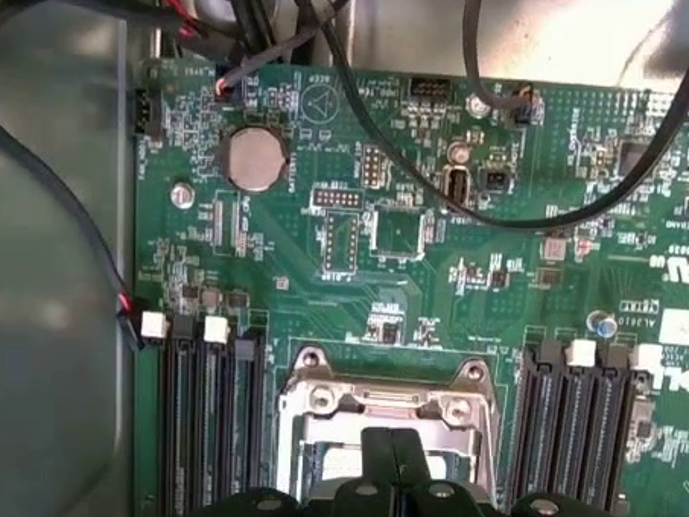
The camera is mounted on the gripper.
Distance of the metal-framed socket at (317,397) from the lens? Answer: 200 millimetres.
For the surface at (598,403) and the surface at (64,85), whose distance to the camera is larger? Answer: The surface at (598,403).
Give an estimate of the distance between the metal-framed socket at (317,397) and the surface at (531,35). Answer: 140 millimetres.
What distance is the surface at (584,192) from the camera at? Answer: 193 millimetres.
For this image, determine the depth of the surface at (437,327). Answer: 201 millimetres.
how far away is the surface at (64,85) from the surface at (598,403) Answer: 187 millimetres.
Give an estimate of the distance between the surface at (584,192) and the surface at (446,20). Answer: 73 millimetres.
